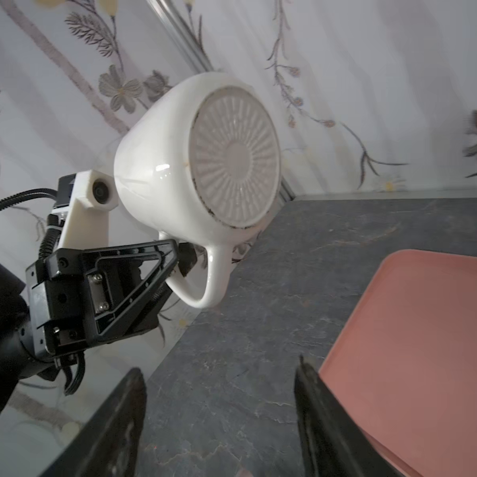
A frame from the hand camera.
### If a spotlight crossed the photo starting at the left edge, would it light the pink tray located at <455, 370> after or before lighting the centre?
after

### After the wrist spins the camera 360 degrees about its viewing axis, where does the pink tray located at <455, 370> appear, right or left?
right

